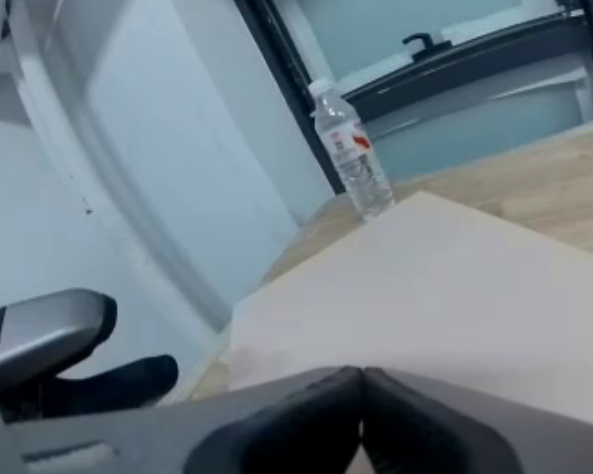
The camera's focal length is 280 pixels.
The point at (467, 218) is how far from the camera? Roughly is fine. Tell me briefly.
I'd estimate 20 centimetres.
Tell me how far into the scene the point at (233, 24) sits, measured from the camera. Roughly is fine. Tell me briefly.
About 74 centimetres.
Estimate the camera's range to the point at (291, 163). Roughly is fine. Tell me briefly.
The camera is 84 centimetres from the point at (291, 163).
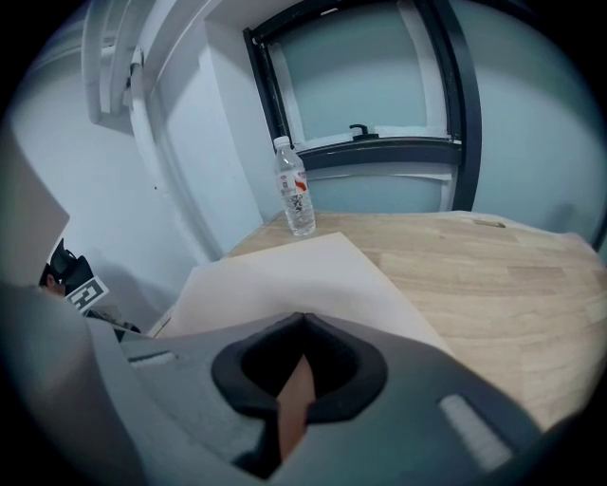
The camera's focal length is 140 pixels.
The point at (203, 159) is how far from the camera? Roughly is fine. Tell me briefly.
I'd estimate 67 centimetres.
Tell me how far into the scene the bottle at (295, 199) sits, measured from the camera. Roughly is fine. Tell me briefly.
About 30 centimetres.
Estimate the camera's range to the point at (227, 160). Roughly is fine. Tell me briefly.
The camera is 56 centimetres from the point at (227, 160).
